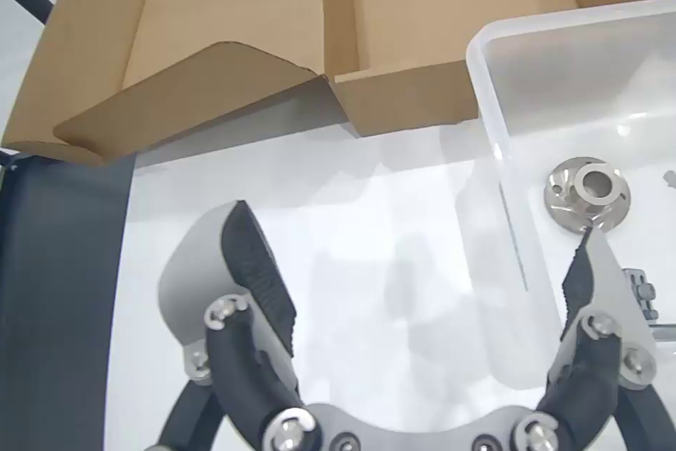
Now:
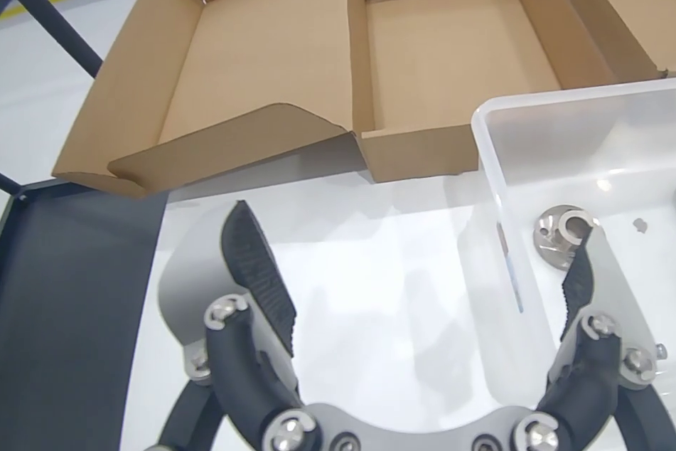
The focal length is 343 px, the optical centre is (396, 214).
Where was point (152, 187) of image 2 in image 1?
[111, 153]
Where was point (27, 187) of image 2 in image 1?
[16, 157]
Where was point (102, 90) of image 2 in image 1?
[51, 45]
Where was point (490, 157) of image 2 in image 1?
[489, 102]
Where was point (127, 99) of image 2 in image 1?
[80, 54]
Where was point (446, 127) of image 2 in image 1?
[436, 65]
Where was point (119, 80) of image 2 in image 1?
[69, 33]
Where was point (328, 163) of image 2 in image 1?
[308, 116]
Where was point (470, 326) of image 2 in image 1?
[469, 299]
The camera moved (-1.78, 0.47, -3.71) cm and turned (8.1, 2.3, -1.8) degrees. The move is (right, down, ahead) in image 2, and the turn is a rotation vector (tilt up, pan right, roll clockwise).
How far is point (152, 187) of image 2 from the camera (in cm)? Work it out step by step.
Same point in image 1: (111, 153)
Lens distortion: too large to triangulate
Depth: about 27.9 cm
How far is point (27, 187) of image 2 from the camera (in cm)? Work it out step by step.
Same point in image 1: (16, 157)
Lens distortion: too large to triangulate
Depth: about 54.2 cm
